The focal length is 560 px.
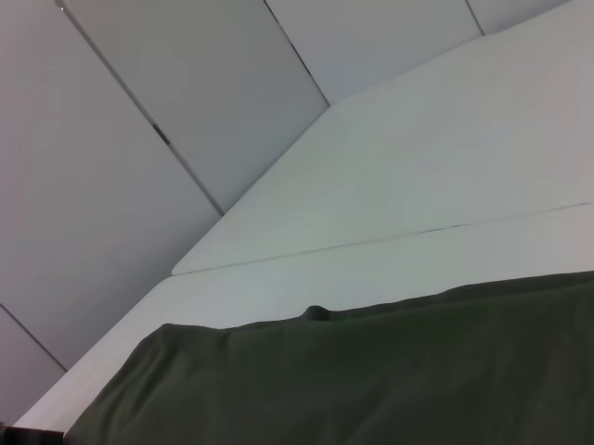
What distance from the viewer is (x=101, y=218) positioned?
1005 mm

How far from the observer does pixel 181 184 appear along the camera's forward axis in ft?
3.470

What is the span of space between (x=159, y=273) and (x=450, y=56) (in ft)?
2.230

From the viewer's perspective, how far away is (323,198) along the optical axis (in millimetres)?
834

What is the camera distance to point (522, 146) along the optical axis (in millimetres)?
598

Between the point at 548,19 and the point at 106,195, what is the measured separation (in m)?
0.792

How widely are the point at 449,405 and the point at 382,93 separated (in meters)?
0.866

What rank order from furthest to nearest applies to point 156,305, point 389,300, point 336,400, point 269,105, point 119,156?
point 269,105 > point 119,156 > point 156,305 > point 389,300 > point 336,400

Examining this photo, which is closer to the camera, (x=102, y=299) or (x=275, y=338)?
(x=275, y=338)

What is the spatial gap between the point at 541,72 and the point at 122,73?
679 mm

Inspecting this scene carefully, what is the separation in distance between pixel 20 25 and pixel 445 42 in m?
0.740

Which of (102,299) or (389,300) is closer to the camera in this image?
(389,300)

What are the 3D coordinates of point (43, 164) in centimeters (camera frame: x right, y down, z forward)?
(-43.6, -10.2, 95.5)

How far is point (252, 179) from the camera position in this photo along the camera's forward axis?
3.770 ft

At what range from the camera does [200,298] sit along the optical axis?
31.10 inches

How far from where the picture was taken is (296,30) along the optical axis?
1.223 meters

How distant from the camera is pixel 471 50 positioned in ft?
3.308

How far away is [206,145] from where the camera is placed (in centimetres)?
108.7

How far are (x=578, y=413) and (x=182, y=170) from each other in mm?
870

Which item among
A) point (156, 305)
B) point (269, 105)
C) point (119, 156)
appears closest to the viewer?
point (156, 305)

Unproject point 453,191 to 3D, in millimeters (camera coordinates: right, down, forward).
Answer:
(162, -36, 606)

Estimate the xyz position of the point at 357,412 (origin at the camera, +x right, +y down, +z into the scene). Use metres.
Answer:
(0.039, 0.131, 0.394)

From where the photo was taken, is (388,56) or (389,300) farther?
(388,56)
